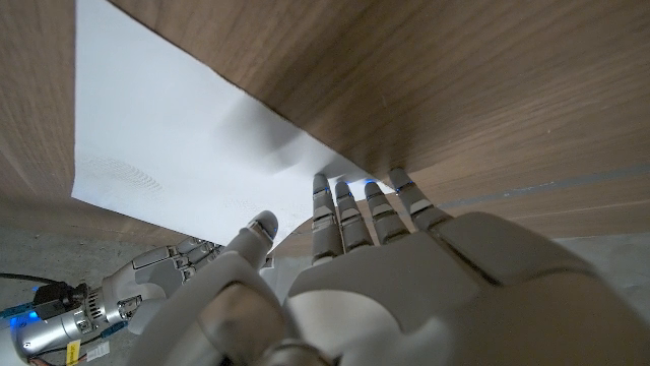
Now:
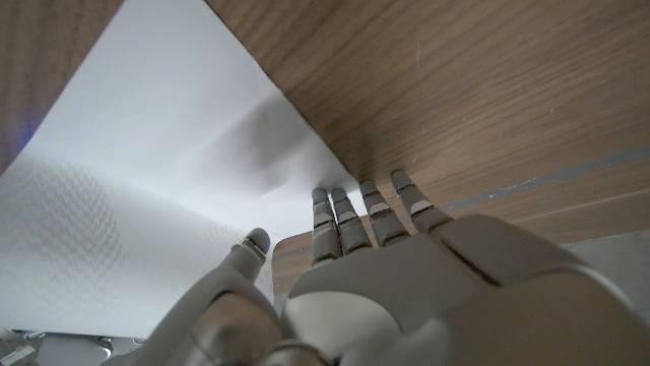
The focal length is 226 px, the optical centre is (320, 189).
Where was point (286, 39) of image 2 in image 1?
[232, 54]
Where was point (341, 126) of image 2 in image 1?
[301, 109]
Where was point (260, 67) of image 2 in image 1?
[220, 75]
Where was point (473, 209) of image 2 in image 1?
[453, 166]
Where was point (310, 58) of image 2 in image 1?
[255, 64]
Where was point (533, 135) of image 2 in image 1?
[489, 103]
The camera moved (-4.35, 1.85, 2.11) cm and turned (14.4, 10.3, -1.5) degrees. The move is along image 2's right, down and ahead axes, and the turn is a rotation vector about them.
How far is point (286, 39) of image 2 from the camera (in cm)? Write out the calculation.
Same point in image 1: (232, 54)
Lens distortion: small, but non-square pixels can throw off triangulation
Depth ~ 7.9 cm
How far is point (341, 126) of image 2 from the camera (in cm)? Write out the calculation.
Same point in image 1: (301, 109)
Lens distortion: small, but non-square pixels can throw off triangulation
Depth ~ 10.8 cm
